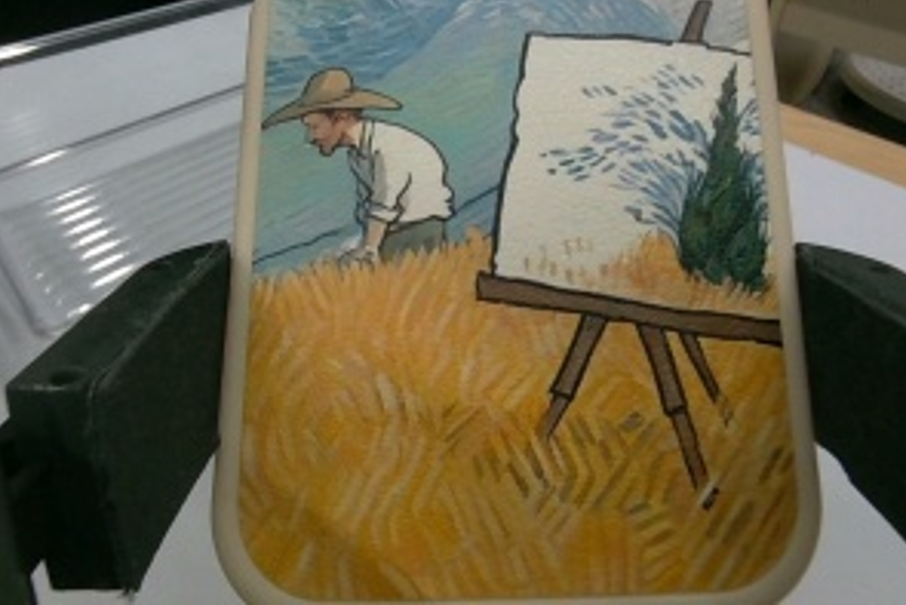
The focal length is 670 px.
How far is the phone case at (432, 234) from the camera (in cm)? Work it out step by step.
Actual size ~ 7.1 cm
Edge pixels: (238, 234), (790, 234)
Apparent size = 790 - 238 = 552 px
Depth = focal length * actual size / apparent size = 670 * 7.1 / 552 = 8.6 cm
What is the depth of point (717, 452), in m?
0.080
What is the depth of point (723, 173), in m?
0.085
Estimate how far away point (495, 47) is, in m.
0.088
